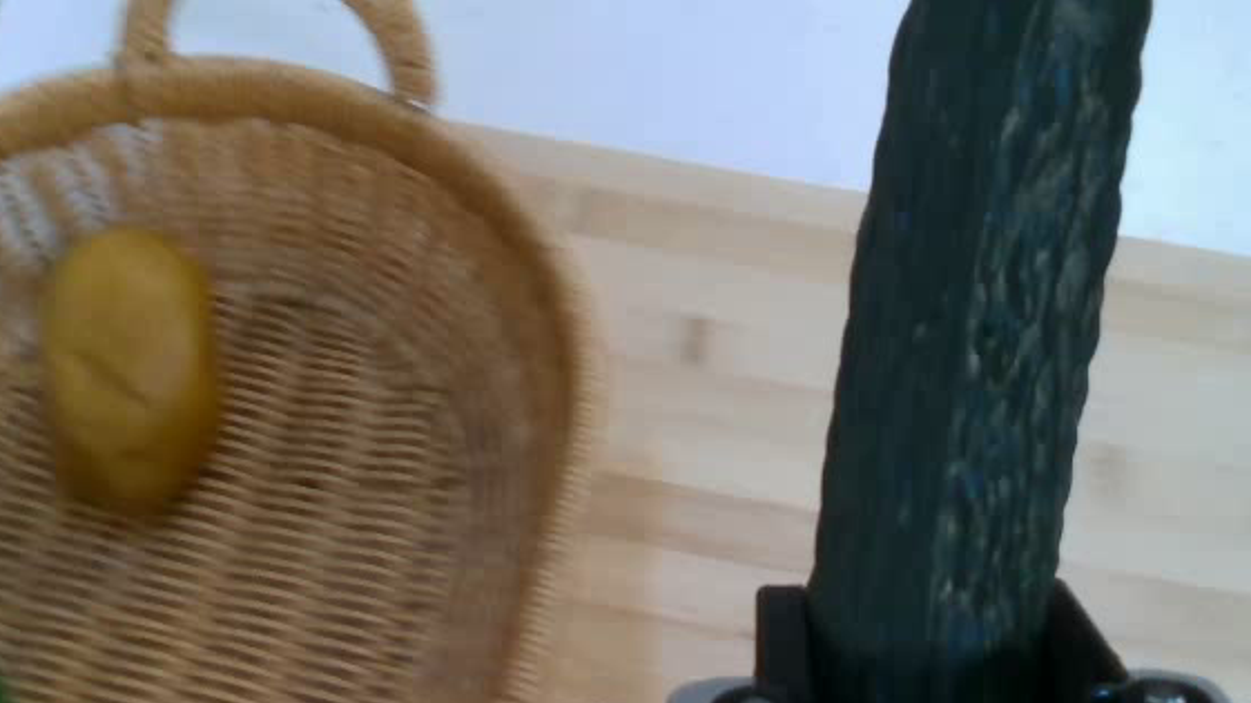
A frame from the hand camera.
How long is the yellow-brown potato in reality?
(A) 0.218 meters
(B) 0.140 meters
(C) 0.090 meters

C

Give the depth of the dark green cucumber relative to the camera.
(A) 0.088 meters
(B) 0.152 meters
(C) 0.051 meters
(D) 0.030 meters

B

